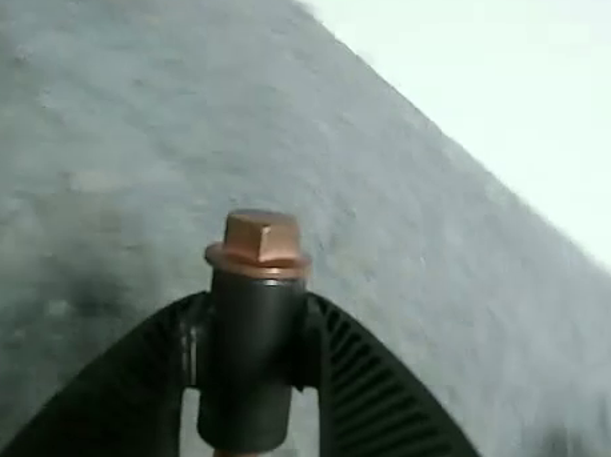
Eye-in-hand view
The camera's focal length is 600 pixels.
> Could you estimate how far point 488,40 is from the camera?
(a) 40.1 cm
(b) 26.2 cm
a
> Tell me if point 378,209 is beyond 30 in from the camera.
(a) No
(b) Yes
a
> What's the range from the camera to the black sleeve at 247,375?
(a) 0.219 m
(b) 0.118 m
b
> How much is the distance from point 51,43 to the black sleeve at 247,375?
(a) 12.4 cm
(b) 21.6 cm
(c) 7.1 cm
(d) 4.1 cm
b
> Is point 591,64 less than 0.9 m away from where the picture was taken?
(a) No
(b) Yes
b
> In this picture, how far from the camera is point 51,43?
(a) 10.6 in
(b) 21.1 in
a
